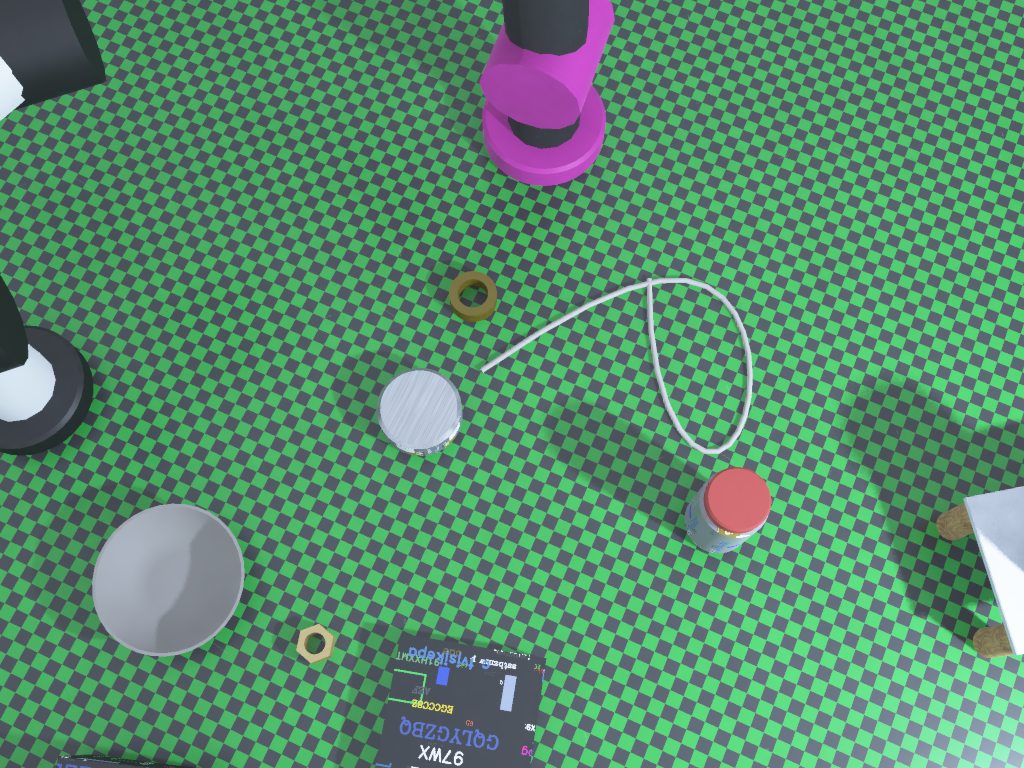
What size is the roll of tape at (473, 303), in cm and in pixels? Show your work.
Actual span ≈ 5.5 cm
Opposite edges: (473, 271), (473, 321)
Apparent span = 321 - 271 = 50 px
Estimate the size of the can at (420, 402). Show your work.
Actual span ≈ 8.8 cm
Opposite edges: (420, 368), (420, 455)
Apparent span = 455 - 368 = 87 px
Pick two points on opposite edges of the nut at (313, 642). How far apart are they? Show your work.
Actual span ≈ 3.7 cm
Opposite edges: (300, 631), (330, 656)
Apparent span = √((330 - 300)² + (656 - 631)²) = 39 px
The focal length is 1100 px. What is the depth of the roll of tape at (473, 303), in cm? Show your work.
Distance from the camera = focal length · actual span / apparent span = 1100 · 5.5 / 50 = 121.0 cm
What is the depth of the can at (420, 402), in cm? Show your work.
Distance from the camera = focal length · actual span / apparent span = 1100 · 8.8 / 87 = 111.3 cm
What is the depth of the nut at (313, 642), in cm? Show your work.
Distance from the camera = focal length · actual span / apparent span = 1100 · 3.7 / 39 = 104.4 cm
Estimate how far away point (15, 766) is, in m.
1.030
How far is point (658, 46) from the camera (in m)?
1.266
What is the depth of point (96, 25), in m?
1.273
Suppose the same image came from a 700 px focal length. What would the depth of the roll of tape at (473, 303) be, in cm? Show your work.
Distance from the camera = focal length · actual span / apparent span = 700 · 5.5 / 50 = 77.0 cm
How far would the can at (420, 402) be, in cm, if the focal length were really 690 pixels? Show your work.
Distance from the camera = focal length · actual span / apparent span = 690 · 8.8 / 87 = 69.8 cm
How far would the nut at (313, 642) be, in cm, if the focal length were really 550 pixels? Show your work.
Distance from the camera = focal length · actual span / apparent span = 550 · 3.7 / 39 = 52.2 cm
